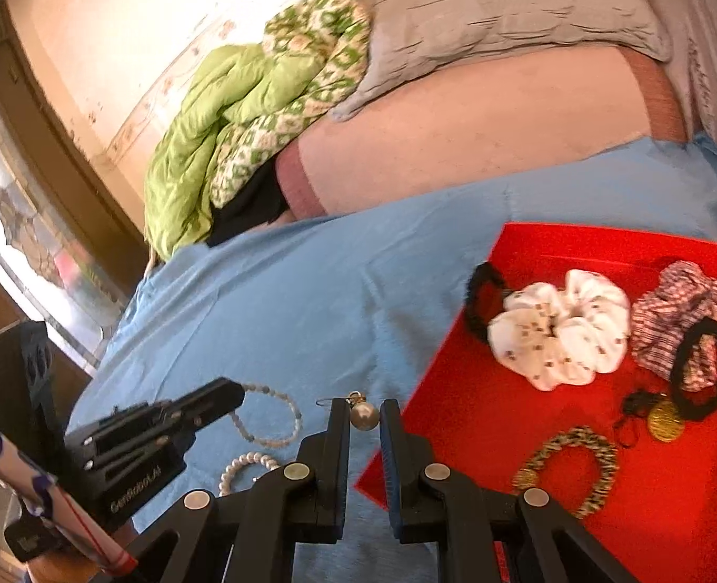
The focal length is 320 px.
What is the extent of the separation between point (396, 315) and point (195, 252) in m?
0.599

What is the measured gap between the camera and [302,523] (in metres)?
0.057

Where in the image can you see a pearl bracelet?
(245,470)

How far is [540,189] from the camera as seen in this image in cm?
36.4

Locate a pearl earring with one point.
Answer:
(365,415)

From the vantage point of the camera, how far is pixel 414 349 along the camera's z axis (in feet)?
0.866

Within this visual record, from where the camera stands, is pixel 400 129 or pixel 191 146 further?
pixel 191 146

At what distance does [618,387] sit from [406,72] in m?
0.510

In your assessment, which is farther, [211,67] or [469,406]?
[211,67]

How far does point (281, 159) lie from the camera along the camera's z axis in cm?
60.8

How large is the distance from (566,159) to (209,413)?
1.829ft

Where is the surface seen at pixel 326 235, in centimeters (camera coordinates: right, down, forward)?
(-5.4, -9.4, 53.1)

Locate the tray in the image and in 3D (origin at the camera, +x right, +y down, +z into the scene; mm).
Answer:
(471, 414), at (74, 78, 188)

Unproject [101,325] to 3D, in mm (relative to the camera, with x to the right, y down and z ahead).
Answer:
(-988, 100, 945)

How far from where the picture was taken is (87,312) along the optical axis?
0.896 m

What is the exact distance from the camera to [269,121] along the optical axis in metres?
0.551

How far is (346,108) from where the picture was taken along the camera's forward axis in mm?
497

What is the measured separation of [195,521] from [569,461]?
17.7cm

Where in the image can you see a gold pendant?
(665,421)

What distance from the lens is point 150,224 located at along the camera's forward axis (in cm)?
76.7

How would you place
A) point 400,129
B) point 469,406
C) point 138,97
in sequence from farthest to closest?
1. point 138,97
2. point 400,129
3. point 469,406

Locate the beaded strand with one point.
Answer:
[274, 420]
